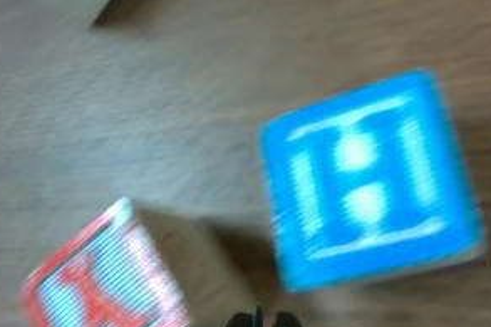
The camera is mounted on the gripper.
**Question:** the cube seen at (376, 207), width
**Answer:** 0.032m

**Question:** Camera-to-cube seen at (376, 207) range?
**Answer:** 0.087m

